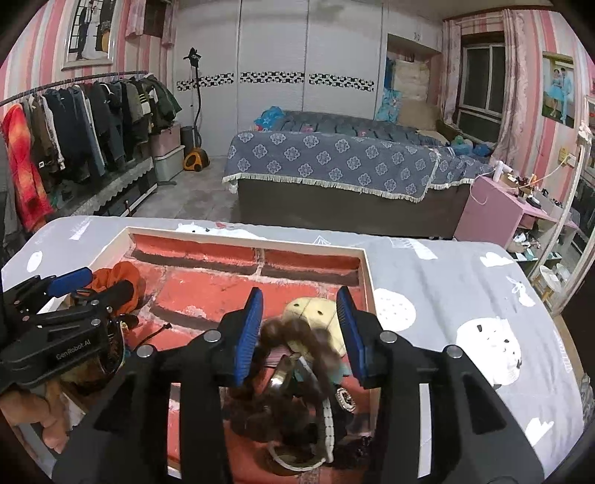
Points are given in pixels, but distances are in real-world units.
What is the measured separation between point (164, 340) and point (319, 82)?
3.321 meters

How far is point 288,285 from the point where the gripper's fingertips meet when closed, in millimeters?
123

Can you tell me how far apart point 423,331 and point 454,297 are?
75mm

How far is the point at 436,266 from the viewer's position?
10.83 inches

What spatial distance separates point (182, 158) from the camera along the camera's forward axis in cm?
270.2

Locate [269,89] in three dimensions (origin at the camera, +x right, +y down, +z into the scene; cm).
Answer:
(-38.5, -203.0, 268.7)

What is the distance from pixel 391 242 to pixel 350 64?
3.221m

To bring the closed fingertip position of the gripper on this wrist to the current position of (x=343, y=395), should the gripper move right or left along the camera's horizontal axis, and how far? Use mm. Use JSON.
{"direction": "right", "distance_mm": 33}

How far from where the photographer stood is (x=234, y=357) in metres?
0.069

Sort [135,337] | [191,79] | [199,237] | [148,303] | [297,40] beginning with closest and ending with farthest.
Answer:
[135,337] → [148,303] → [199,237] → [297,40] → [191,79]

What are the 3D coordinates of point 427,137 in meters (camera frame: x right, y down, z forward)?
(1.554, -1.185, 2.241)

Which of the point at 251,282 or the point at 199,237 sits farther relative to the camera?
the point at 199,237

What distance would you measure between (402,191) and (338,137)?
539mm

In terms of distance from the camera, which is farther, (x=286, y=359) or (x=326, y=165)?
(x=326, y=165)

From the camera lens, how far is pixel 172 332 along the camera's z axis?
186 millimetres

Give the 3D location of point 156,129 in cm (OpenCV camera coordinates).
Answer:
(-142.0, -108.9, 181.6)

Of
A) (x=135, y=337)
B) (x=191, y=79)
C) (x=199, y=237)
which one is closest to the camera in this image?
(x=135, y=337)

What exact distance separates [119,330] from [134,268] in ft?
0.260

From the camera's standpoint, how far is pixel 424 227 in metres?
1.513

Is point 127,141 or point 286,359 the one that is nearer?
point 286,359

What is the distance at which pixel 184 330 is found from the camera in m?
0.191

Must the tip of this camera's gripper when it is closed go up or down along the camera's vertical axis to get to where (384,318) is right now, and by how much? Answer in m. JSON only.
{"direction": "down", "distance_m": 0.047}

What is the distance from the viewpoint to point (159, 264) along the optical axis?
262 millimetres

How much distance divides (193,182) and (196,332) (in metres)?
2.601

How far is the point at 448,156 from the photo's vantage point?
1235 mm

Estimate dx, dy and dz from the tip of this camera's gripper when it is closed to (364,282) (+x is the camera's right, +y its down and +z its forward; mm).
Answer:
(70, 12, 104)

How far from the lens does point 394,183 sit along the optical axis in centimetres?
131.7
